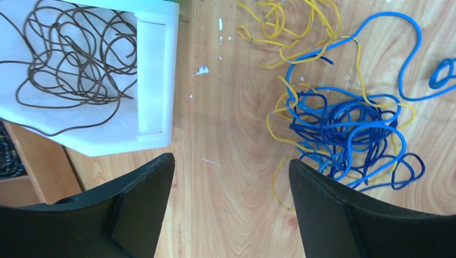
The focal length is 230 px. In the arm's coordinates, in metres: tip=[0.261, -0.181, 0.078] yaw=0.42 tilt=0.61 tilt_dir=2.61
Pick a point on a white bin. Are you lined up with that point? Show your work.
White bin: pixel (156, 80)
Going straight down, the gripper lands at: (260, 125)
Error right in the image ≈ -0.076 m
Error up in the image ≈ 0.040 m
Image right, in the arm's axes = (cos(yaw), sin(yaw)) = (cos(0.42), sin(0.42)) = (0.913, 0.408)
Image up, in the arm's axes = (-sin(yaw), cos(yaw)) = (-0.408, 0.913)
Move = error right * image right + error up * image up = -0.076 * (0.913, 0.408) + 0.040 * (-0.408, 0.913) = (-0.086, 0.006) m
Goal = tip + move = (0.261, -0.181) + (-0.086, 0.006) = (0.175, -0.175) m
Length of the move = sqrt((-0.086)^2 + 0.006^2) = 0.086 m
Lined up (within 0.02 m)? 0.086 >= 0.02, so no
